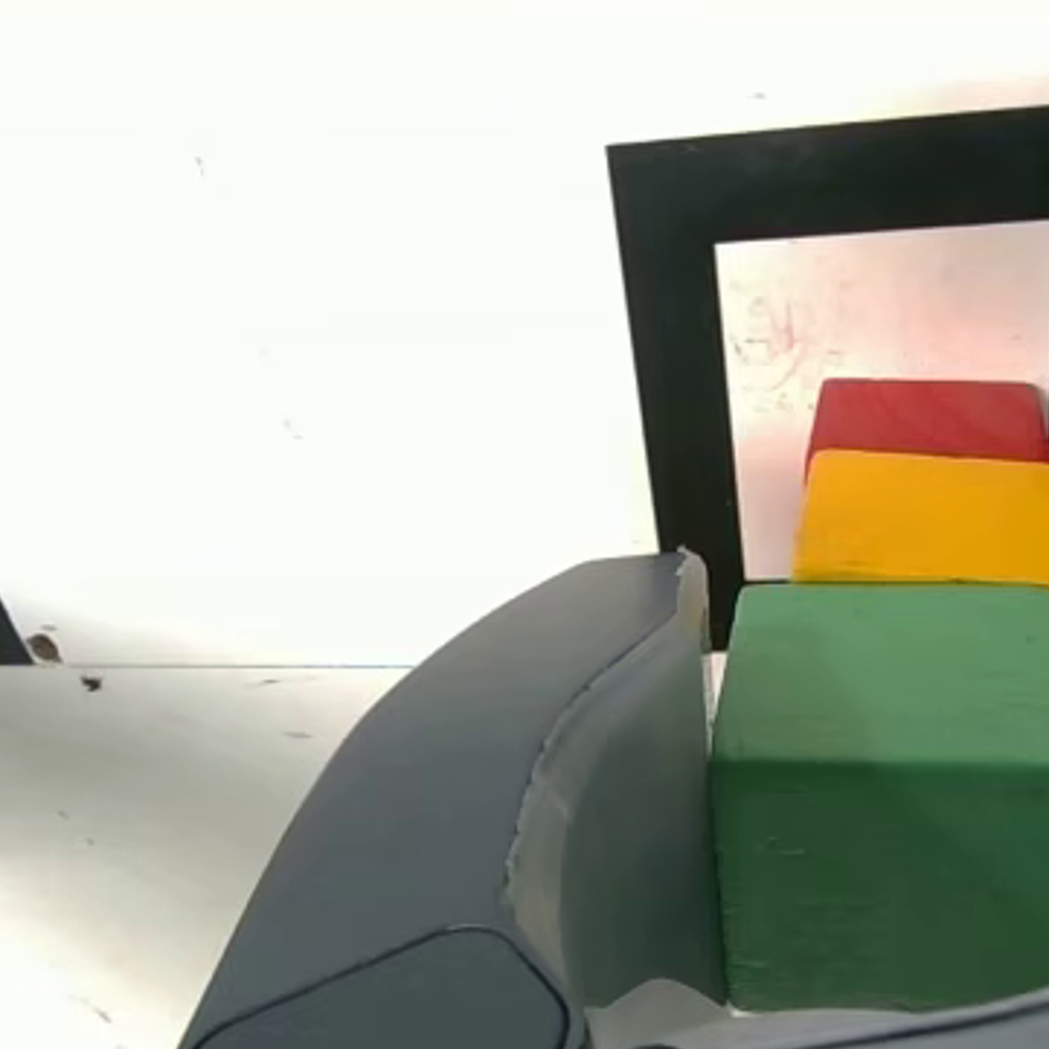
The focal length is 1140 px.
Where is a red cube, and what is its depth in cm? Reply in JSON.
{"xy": [864, 414], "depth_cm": 20.7}
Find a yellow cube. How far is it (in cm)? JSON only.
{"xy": [884, 515], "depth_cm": 17.1}
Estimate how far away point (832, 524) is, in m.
0.17
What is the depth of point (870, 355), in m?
0.21
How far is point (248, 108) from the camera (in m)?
0.21
